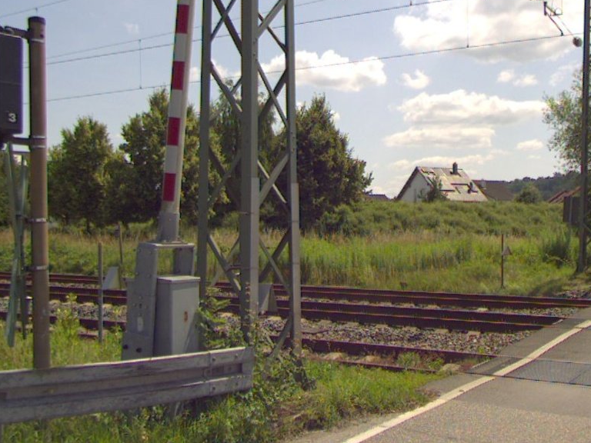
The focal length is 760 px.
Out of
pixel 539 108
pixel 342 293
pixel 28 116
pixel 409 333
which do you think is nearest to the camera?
pixel 28 116

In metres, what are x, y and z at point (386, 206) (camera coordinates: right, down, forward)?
(6.39, -1.00, 52.91)

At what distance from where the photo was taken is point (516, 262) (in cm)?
2244

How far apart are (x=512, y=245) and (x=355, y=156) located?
79.0 feet

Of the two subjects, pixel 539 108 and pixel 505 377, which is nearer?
pixel 505 377

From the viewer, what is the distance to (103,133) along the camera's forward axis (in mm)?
48541

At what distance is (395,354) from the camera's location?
9397 millimetres

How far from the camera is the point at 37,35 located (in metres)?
5.12

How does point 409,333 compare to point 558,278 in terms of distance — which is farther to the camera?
point 558,278

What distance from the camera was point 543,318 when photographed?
1419cm

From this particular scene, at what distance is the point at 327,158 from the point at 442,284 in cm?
2544

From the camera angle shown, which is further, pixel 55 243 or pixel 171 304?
pixel 55 243

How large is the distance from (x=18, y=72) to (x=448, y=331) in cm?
850

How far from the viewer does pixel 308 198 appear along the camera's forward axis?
4539cm

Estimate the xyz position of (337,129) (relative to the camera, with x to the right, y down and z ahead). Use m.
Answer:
(2.65, -5.48, 47.22)

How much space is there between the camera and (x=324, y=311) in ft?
48.7

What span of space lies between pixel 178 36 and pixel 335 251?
19.3 meters

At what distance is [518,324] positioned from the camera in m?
12.9

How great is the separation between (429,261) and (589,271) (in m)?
4.46

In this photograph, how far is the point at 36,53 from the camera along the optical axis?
16.8 feet

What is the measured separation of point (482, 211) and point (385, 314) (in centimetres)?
4696

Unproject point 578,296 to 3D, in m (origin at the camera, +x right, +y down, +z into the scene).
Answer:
(6.66, 1.71, 17.66)

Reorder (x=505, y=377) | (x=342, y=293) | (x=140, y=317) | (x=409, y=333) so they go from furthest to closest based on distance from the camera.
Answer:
1. (x=342, y=293)
2. (x=409, y=333)
3. (x=505, y=377)
4. (x=140, y=317)
